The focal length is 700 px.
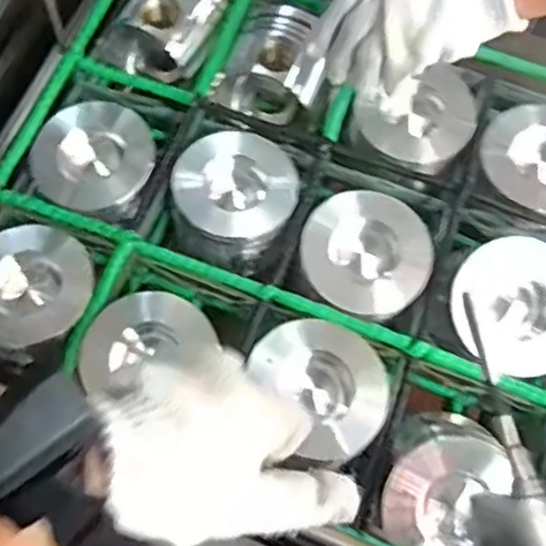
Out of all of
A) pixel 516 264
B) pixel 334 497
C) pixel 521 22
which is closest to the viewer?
pixel 334 497

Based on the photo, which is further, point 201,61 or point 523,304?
point 201,61

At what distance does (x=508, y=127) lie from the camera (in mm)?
650

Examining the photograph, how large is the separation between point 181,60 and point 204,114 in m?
0.058

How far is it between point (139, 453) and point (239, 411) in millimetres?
56

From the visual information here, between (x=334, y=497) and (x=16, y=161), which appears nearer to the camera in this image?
(x=334, y=497)

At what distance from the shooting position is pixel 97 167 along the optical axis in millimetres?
645

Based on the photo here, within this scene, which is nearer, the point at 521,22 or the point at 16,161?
the point at 521,22

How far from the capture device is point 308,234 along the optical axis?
2.025 feet

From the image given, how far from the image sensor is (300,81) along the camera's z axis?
2.192 feet

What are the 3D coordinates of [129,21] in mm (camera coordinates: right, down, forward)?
(-144, -253, 677)

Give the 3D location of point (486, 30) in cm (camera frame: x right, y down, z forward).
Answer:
(16.0, -18.3, 52.1)

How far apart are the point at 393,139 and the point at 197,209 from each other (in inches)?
8.21

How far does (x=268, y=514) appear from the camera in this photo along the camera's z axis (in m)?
0.356

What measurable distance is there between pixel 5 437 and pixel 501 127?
1.742 feet

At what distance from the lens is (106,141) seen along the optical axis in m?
0.643

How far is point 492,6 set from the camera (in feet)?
1.662

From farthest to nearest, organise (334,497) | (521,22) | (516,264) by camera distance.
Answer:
(516,264)
(521,22)
(334,497)

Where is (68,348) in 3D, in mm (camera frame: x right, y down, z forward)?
(-168, 60, 571)

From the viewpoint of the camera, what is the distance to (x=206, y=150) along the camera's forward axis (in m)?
0.636

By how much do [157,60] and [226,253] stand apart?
0.249 m

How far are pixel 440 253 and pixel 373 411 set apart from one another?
0.163 metres

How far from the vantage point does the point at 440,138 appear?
67.0 cm
